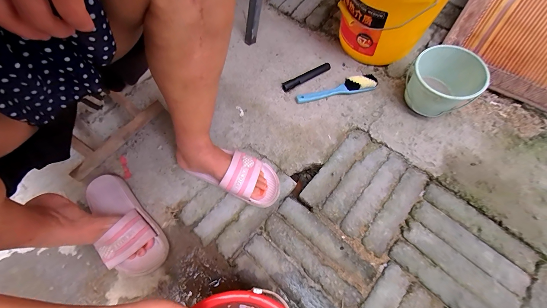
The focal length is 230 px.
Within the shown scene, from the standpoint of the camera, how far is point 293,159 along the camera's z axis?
558 millimetres

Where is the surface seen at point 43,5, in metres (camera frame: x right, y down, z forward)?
(-0.157, -0.102, 0.158)

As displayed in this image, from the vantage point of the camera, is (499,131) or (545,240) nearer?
(545,240)

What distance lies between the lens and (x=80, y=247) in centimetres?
47.9

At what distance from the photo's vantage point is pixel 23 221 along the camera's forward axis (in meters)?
0.29

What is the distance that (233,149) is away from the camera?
1.871 feet

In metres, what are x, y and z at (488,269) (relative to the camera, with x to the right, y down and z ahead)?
(0.440, 0.236, 0.472)

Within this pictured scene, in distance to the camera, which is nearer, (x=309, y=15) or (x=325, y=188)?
(x=325, y=188)

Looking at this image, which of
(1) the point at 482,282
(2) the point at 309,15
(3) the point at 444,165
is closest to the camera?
(1) the point at 482,282

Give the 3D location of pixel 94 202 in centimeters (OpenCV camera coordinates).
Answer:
(-38.1, 10.3, 49.1)

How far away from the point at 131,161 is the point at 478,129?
2.910 feet

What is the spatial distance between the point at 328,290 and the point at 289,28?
745mm

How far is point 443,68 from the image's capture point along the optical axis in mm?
601

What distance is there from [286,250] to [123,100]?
1.681ft

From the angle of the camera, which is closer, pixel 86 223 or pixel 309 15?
pixel 86 223

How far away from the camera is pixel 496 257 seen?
1.573ft

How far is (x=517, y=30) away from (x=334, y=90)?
0.57 metres

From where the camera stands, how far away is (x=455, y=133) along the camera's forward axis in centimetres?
60.0

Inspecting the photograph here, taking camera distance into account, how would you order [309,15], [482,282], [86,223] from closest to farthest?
[86,223], [482,282], [309,15]

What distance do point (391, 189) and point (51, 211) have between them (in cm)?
65.9

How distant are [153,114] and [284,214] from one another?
1.342ft

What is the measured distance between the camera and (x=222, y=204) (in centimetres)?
51.5

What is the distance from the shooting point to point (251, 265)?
1.543 feet
